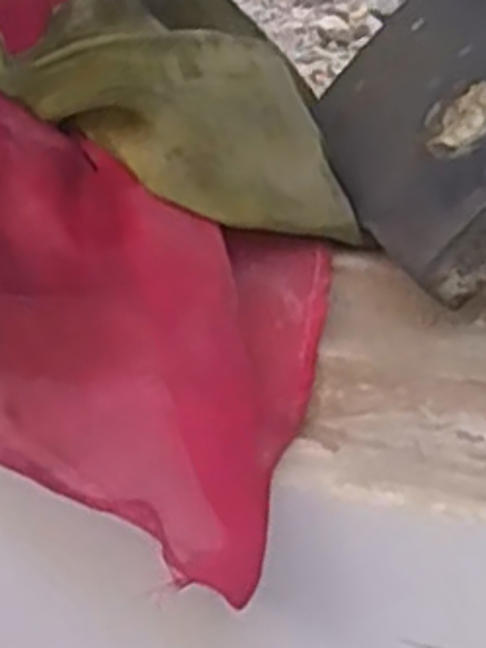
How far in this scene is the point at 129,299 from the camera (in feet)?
0.963

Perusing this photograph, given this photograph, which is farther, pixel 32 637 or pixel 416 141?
pixel 32 637

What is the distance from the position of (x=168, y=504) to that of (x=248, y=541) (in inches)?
0.92

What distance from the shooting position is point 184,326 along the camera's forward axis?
29.3 cm

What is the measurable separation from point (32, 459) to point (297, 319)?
0.261ft

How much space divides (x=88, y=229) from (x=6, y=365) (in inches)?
1.69

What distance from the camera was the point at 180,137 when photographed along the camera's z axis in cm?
28.1

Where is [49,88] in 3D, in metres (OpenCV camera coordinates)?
(-0.053, -0.065, 0.297)

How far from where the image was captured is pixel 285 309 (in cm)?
29.3

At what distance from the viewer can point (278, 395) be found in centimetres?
29.2

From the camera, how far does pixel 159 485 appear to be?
29.3cm

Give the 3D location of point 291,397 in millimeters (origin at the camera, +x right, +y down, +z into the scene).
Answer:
(12, 19, 292)

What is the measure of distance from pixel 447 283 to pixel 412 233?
0.055ft

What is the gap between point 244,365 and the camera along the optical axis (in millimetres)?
293

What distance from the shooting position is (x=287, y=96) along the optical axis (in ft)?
0.972

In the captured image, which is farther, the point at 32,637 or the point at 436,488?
the point at 32,637

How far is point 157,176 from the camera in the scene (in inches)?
11.27

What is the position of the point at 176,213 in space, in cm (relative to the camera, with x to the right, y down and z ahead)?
(-1.7, -2.9, 28.9)

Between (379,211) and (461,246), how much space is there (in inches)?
1.26

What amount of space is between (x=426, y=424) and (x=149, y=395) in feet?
0.238
